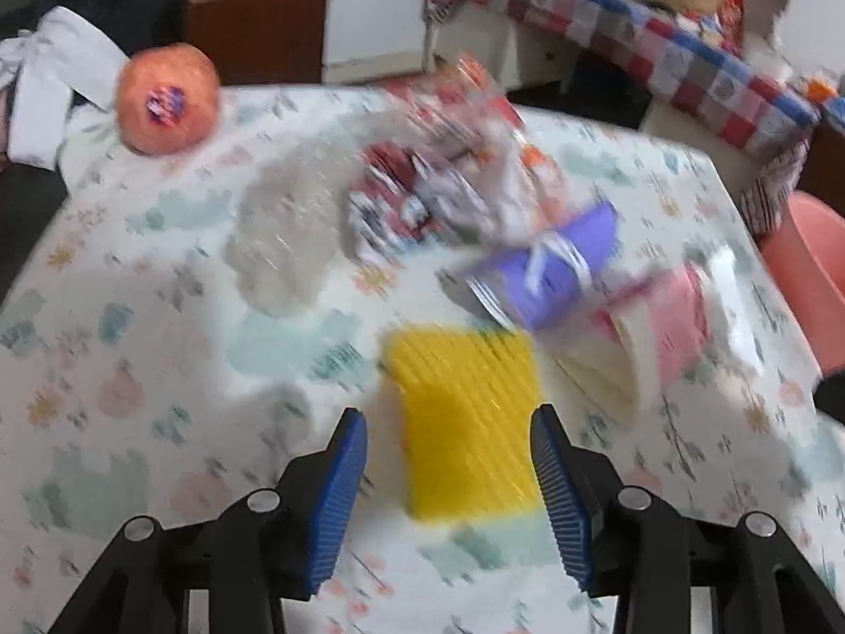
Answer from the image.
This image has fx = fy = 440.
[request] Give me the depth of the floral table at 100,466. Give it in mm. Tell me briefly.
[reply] The distance between the lens and the floral table at 100,466 is 124 mm.
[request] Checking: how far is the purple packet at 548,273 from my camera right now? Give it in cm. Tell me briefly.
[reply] Seen from the camera, the purple packet at 548,273 lies at a depth of 20.0 cm.
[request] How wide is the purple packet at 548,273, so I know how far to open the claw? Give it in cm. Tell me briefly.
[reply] To fit around the purple packet at 548,273, the fingers should spread 3.9 cm.
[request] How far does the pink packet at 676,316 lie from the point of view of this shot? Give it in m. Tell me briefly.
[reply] Relative to the camera, the pink packet at 676,316 sits at a depth of 0.185 m.
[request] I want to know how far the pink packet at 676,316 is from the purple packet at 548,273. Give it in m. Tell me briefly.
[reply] The distance from the pink packet at 676,316 to the purple packet at 548,273 is 0.064 m.
